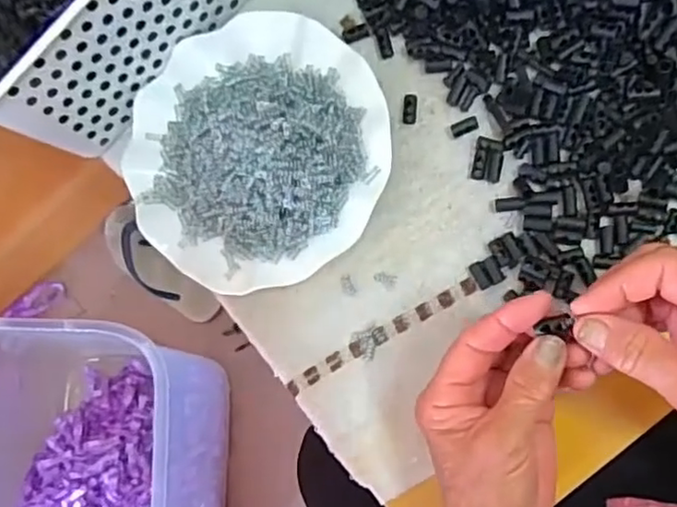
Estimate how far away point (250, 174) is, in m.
0.392
